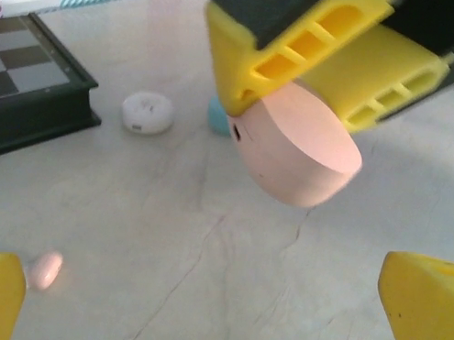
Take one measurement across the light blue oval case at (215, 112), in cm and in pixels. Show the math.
Physical span ≈ 3.6 cm
Edge pixels: (212, 97), (221, 134)
Apparent span = sqrt((221 - 212)^2 + (134 - 97)^2) = 38 px
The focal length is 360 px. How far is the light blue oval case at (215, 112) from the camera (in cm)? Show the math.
Depth = focal length * physical span / apparent span = 360 * 3.6 / 38 = 34.1 cm
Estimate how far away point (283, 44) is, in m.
0.105
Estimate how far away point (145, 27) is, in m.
0.516
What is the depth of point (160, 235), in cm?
24.2
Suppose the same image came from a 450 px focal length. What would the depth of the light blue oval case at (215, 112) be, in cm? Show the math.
Depth = focal length * physical span / apparent span = 450 * 3.6 / 38 = 42.6 cm
